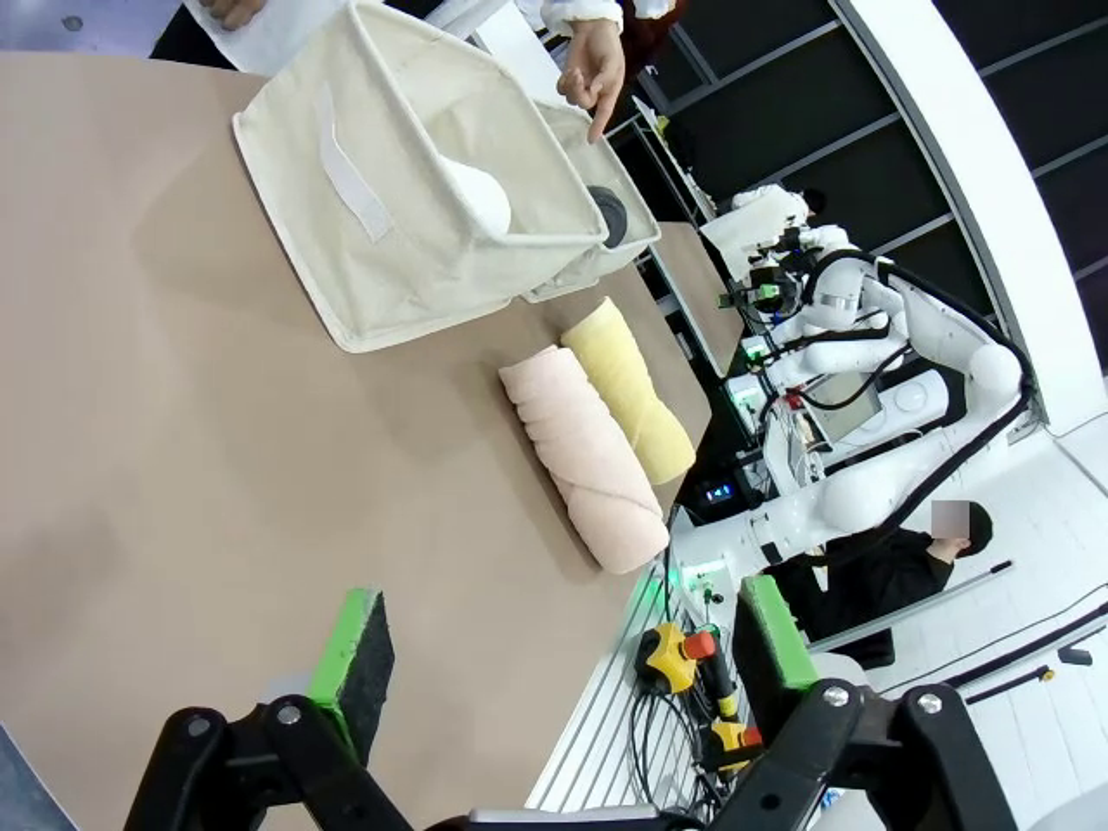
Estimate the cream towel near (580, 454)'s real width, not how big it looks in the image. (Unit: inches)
Roughly 2.9 inches.
